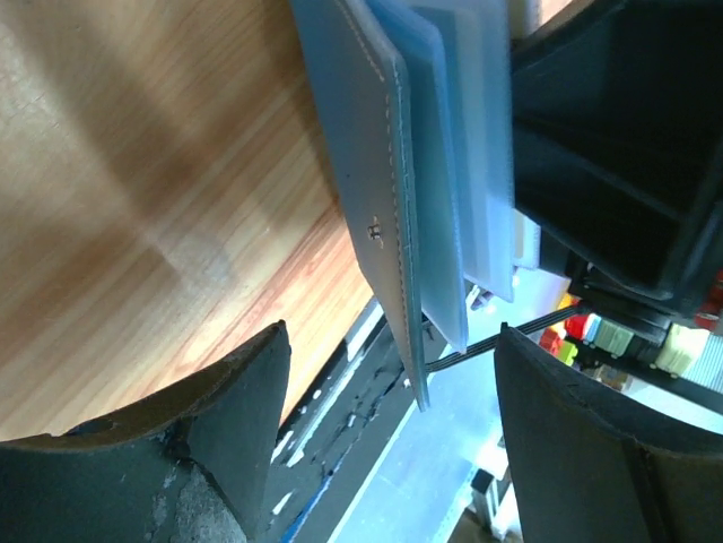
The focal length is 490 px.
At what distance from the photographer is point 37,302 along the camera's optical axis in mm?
117

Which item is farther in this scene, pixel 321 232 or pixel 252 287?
pixel 321 232

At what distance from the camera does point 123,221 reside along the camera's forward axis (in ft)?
0.416

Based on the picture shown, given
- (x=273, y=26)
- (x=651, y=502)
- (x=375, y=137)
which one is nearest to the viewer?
(x=651, y=502)

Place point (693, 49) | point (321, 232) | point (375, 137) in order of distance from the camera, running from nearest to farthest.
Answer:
point (693, 49)
point (375, 137)
point (321, 232)

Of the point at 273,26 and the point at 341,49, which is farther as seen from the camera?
the point at 273,26

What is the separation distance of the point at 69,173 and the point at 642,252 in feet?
0.423

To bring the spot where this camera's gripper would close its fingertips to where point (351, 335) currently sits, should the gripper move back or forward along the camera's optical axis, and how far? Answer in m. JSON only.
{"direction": "forward", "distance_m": 0.098}

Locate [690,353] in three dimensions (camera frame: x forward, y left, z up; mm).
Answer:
(3505, -2503, -623)

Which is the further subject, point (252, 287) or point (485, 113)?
point (252, 287)

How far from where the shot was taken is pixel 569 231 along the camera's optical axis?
11.6cm

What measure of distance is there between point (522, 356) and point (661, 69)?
2.59 inches

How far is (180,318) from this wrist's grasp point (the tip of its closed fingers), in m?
0.065

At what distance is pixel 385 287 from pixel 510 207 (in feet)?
0.134

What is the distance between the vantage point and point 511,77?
0.103 metres

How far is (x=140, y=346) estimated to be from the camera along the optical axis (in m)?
0.145

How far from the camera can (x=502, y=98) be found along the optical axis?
4.09 inches

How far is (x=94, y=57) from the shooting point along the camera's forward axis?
0.354 feet

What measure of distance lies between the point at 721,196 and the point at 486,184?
0.168 feet

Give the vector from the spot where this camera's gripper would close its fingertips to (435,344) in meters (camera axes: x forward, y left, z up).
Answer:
(0.185, -0.042, -0.031)

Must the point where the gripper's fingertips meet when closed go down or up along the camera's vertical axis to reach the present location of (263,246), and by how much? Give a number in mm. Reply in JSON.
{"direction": "up", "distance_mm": 28}

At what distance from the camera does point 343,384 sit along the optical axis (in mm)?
256

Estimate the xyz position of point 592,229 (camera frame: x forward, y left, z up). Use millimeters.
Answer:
(113, -55, 10)

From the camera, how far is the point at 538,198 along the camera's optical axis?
12.3 cm

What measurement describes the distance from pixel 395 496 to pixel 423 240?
0.329 m

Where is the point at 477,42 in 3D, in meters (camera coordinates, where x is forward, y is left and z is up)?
(0.100, -0.024, 0.047)

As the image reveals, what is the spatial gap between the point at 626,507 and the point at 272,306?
0.469ft
